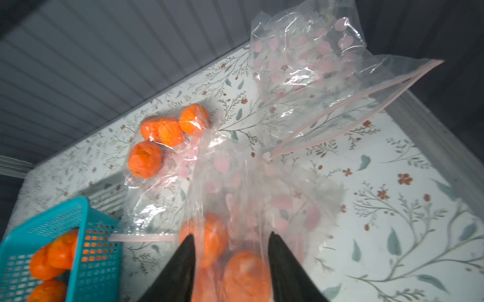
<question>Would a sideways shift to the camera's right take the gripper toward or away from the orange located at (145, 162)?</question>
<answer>away from</answer>
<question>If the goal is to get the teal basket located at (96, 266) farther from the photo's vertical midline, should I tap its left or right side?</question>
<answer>right</answer>
